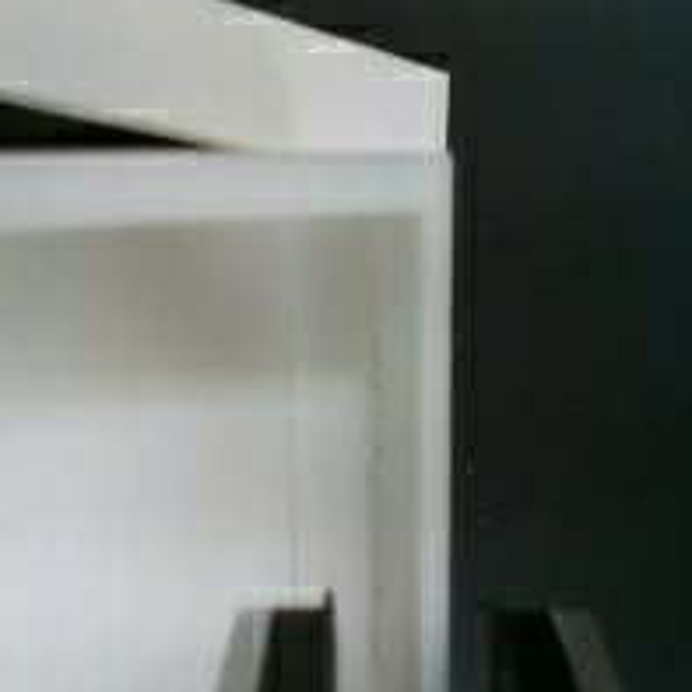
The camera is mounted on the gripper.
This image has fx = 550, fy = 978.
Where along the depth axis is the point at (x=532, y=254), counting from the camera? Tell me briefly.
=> The depth of the point at (x=532, y=254) is 21.4 cm.
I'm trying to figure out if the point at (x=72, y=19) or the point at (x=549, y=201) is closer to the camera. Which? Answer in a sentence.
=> Between the point at (x=72, y=19) and the point at (x=549, y=201), the one closer to the camera is the point at (x=72, y=19).
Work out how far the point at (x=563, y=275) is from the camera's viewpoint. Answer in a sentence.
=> The distance between the lens and the point at (x=563, y=275) is 21.9 cm.
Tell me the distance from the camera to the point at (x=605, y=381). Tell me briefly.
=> The depth of the point at (x=605, y=381) is 22.9 cm.
